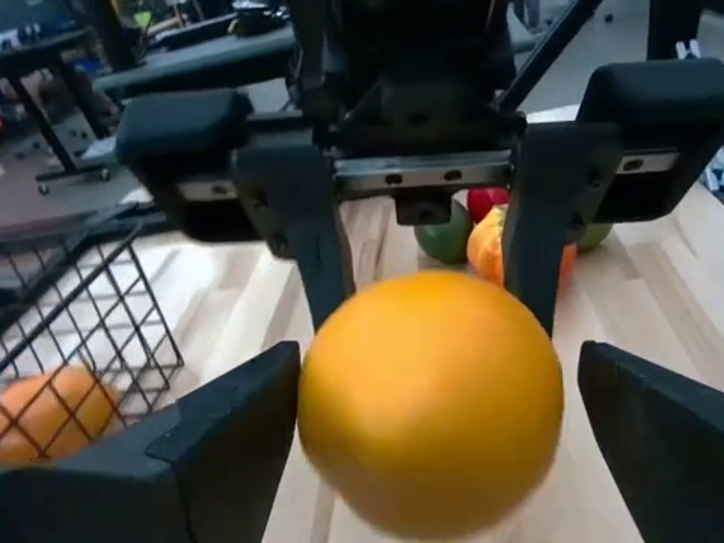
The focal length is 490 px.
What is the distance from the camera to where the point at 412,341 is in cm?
8.0

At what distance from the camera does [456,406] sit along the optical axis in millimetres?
74

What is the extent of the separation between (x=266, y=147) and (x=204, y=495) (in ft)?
0.330

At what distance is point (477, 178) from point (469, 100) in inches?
1.02

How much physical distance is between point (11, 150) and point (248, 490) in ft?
21.706

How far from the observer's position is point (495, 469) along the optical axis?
2.99 inches

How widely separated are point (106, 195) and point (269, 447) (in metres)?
3.985

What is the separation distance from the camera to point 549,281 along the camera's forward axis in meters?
0.134

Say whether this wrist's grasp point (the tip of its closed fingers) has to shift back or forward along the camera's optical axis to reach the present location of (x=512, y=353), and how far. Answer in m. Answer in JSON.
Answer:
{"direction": "back", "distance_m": 0.028}

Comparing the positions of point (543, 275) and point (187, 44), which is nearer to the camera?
point (543, 275)

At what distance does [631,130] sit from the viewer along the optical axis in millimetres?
144

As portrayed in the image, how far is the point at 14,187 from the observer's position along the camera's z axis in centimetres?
425.3

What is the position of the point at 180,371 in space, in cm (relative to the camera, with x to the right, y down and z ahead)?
(-14.9, 8.3, 41.2)

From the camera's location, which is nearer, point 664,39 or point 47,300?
point 664,39

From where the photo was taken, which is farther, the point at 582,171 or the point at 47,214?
the point at 47,214

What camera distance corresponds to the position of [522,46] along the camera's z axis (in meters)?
0.779

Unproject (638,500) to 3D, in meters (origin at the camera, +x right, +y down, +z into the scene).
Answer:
(0.049, 0.040, 0.081)

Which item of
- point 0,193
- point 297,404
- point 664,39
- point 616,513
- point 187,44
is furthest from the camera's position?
point 0,193

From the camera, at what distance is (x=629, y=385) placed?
8.3 cm

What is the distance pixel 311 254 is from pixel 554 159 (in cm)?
7.4

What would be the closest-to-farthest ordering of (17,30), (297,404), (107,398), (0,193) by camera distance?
1. (297,404)
2. (107,398)
3. (17,30)
4. (0,193)

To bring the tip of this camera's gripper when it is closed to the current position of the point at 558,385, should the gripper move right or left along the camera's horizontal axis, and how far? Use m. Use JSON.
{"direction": "right", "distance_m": 0.018}

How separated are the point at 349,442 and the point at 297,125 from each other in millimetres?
108

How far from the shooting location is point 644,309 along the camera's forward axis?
332 mm

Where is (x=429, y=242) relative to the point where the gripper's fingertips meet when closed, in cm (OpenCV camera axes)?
(4.1, -4.6, 32.0)

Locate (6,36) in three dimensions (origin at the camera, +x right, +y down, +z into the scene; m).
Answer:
(-2.379, -1.576, 3.456)

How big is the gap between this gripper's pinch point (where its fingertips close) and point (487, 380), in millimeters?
32
